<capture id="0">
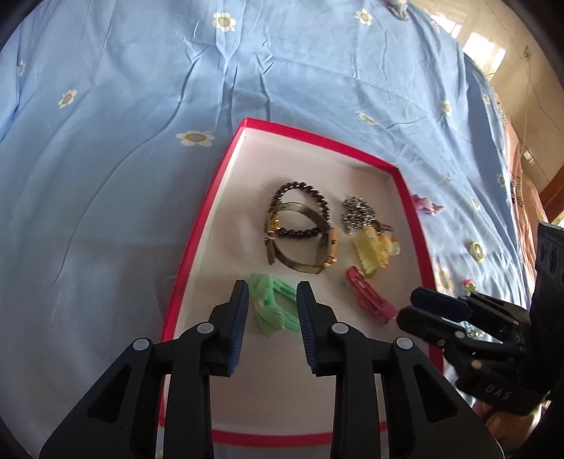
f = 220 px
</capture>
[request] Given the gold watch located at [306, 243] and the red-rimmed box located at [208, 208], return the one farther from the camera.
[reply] the gold watch
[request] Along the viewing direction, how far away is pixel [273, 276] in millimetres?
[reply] 159 millimetres
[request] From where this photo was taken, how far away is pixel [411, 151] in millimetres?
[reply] 317 millimetres
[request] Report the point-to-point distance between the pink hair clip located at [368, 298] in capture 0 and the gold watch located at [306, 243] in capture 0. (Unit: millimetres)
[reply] 70 millimetres
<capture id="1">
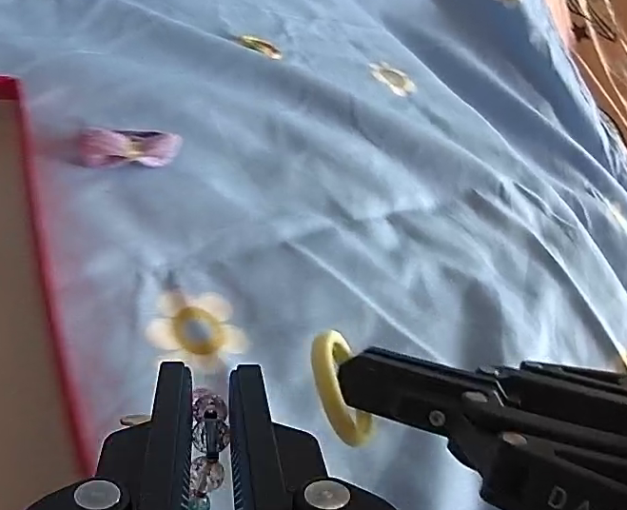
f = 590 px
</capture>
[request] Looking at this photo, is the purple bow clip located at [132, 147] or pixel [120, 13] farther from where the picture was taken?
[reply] pixel [120, 13]
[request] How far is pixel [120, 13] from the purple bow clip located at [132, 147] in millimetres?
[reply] 141 millimetres
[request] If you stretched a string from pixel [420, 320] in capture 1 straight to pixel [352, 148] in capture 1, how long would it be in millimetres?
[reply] 127 millimetres
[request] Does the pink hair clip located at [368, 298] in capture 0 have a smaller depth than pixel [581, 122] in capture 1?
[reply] yes
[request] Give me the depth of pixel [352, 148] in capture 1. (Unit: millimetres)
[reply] 384 millimetres
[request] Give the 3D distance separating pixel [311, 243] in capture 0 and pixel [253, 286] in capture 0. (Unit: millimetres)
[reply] 64 millimetres
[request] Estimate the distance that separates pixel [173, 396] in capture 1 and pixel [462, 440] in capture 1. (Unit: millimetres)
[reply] 93 millimetres
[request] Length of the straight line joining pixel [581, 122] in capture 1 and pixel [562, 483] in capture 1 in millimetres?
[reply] 656 millimetres
